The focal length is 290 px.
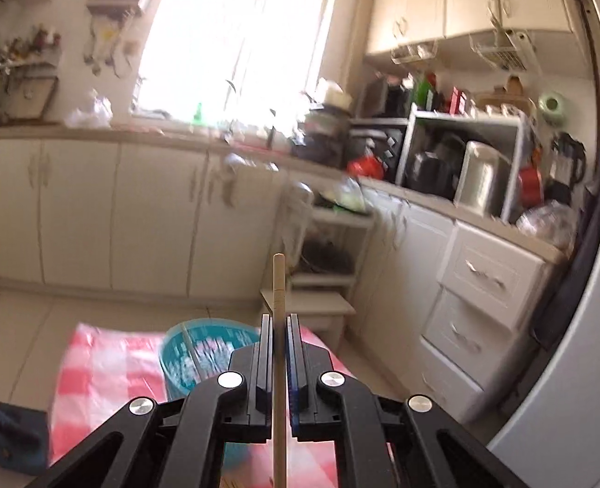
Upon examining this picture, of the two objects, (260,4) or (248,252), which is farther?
(260,4)

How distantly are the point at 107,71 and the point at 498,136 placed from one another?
2.07 m

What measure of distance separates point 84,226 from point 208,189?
579 millimetres

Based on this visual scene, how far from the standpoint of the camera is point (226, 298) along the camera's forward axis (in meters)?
1.37

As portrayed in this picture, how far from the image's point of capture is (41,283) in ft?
3.04

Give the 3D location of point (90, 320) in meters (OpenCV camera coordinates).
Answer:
(-0.896, 0.329, 0.958)

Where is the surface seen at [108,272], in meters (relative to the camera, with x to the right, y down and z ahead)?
(-0.858, 0.126, 1.076)

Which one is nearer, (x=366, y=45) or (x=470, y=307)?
(x=470, y=307)

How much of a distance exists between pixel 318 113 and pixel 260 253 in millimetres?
859

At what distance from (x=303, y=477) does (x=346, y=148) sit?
1.81m

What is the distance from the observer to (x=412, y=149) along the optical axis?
136.0 cm

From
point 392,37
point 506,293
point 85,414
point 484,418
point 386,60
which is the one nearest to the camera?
point 85,414

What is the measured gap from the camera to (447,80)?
54.19 inches

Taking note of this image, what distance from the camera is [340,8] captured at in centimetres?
156.3

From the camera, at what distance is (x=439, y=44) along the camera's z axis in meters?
1.13

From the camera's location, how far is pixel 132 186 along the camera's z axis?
1010mm

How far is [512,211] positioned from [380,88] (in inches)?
40.24

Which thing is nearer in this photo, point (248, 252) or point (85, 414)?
point (85, 414)

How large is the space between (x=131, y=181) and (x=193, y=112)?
0.76m

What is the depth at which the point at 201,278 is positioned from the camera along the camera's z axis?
4.197ft

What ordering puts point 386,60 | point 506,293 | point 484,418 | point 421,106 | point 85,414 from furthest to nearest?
point 386,60, point 421,106, point 484,418, point 506,293, point 85,414

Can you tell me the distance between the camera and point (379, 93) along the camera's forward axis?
1475 mm

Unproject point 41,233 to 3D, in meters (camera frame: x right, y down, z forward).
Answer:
(-1.123, -0.055, 0.868)
